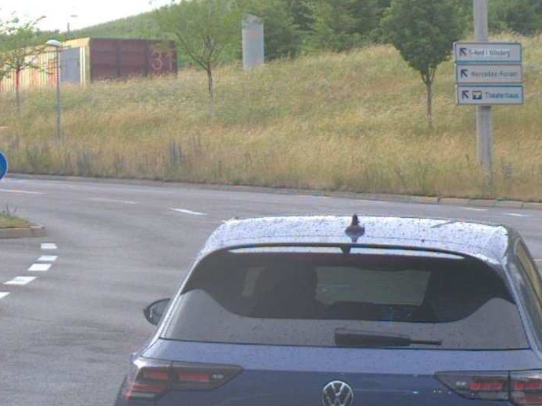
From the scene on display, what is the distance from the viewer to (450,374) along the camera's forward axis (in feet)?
29.4

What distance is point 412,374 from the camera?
894 cm

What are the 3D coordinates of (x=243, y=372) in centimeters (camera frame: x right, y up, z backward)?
(-9, -56, -903)

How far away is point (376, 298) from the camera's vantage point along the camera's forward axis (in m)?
9.01

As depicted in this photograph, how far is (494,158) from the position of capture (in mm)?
68381

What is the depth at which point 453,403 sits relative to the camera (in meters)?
8.90

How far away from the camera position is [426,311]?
9102 millimetres

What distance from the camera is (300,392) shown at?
8.92 meters

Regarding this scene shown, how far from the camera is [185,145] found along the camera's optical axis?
78704 mm

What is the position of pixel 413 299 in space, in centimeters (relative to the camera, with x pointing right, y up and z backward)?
(48, -32, -901)

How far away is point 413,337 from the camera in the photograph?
29.5ft

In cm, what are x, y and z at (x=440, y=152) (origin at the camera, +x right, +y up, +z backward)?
(451, 133, -7158)
